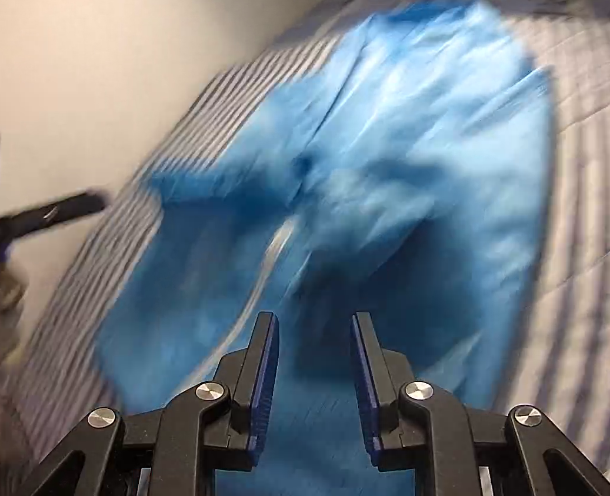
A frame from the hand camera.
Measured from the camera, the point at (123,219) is 45.0cm away.
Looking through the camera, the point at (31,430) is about 29.8cm away.
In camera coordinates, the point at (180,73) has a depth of 57.7cm.
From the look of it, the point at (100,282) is 38.9cm from the camera.
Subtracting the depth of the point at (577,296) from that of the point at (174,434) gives -9.3cm.
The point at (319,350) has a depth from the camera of 20.2cm.
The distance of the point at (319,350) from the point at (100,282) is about 31.5cm.
